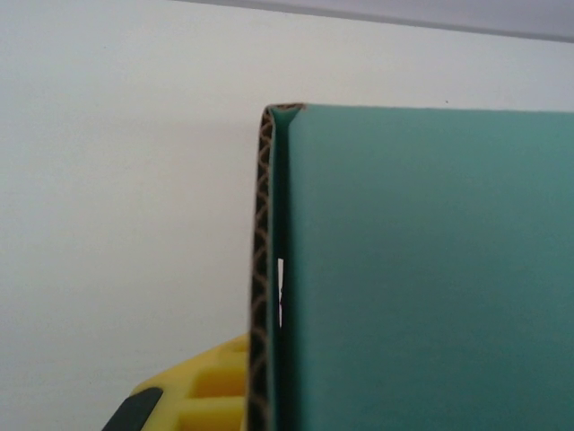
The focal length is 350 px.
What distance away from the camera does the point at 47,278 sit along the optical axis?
0.202 m

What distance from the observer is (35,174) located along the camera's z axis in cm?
23.3

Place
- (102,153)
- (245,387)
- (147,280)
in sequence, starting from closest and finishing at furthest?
(245,387)
(147,280)
(102,153)

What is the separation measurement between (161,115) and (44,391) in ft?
0.640

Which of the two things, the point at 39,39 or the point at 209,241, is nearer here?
the point at 209,241

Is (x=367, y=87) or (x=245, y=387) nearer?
(x=245, y=387)

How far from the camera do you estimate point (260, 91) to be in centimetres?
30.3

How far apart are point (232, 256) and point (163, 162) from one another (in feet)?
0.287

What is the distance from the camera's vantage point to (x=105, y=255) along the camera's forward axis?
0.699ft

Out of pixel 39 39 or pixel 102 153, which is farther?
pixel 39 39

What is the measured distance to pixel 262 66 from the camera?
1.047 ft

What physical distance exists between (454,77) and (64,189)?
0.361m

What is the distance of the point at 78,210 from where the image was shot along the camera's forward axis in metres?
0.225

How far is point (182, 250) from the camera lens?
222 millimetres

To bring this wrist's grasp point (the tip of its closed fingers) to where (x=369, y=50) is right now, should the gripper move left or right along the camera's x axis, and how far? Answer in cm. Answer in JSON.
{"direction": "right", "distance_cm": 8.6}

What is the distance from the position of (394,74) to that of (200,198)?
22.9 centimetres

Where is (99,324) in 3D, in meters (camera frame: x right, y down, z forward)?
(-0.103, 0.061, 0.194)

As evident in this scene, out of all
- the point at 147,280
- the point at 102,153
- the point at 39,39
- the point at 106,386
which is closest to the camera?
the point at 106,386

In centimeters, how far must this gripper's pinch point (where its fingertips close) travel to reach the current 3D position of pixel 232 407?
3.5

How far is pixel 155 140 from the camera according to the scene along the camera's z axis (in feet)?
0.856

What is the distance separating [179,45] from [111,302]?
0.772 feet

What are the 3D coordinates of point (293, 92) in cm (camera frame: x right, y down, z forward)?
(0.9, -10.8, 30.9)

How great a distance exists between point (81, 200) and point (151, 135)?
70mm

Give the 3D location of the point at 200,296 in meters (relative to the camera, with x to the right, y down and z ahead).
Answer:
(-0.050, 0.048, 0.210)

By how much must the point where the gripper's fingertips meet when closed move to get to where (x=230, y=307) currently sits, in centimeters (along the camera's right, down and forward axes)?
(-3.4, 2.0, 11.6)

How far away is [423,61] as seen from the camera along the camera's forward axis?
0.359 metres

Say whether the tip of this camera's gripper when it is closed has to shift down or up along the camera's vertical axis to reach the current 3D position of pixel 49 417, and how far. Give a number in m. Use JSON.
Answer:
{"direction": "down", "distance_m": 0.064}
